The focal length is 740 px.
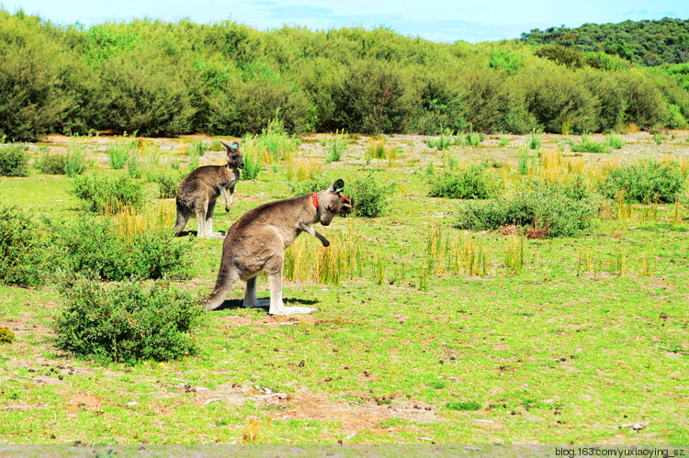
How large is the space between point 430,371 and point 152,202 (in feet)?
31.2

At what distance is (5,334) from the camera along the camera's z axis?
6.38 meters

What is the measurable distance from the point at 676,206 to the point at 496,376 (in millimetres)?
9714

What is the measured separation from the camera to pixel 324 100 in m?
33.0

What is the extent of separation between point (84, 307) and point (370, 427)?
2808mm

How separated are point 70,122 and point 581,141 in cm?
2093

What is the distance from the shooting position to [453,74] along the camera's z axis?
36.8 meters

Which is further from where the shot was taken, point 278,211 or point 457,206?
point 457,206

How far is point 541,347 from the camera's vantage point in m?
7.05

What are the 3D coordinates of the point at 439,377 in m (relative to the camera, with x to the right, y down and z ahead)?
(0.79, 1.24, 6.15)

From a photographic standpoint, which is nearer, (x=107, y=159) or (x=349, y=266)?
(x=349, y=266)

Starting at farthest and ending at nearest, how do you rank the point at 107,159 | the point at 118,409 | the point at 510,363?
the point at 107,159
the point at 510,363
the point at 118,409

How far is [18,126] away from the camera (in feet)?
83.0

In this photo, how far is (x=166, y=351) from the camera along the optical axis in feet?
20.3

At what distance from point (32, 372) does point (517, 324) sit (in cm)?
481

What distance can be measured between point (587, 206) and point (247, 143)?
12.0 metres

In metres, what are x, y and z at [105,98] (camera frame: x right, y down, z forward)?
(-9.24, -5.04, 28.56)

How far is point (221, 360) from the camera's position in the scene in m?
6.39

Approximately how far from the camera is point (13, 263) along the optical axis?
348 inches

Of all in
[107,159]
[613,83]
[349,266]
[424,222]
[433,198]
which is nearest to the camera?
[349,266]

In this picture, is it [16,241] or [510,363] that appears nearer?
[510,363]

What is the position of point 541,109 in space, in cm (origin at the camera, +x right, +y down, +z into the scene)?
(998, -605, 3747)

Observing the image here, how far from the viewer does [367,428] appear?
503 centimetres
